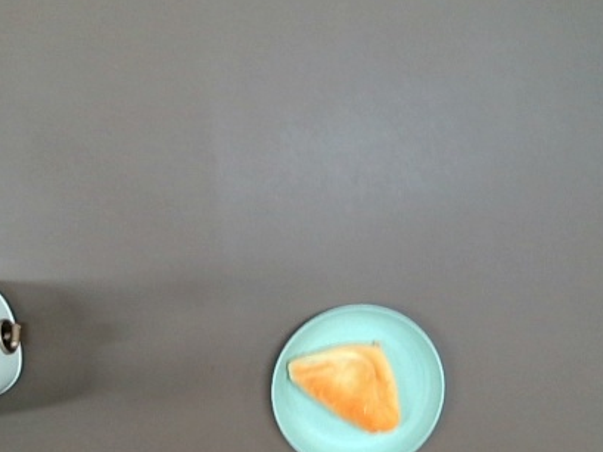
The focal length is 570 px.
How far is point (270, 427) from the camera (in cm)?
67.6
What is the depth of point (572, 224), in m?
0.655
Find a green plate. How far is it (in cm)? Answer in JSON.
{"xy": [336, 446], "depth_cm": 67.1}
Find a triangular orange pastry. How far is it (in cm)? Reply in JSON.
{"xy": [347, 377], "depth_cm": 63.1}
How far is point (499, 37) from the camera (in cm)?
62.3
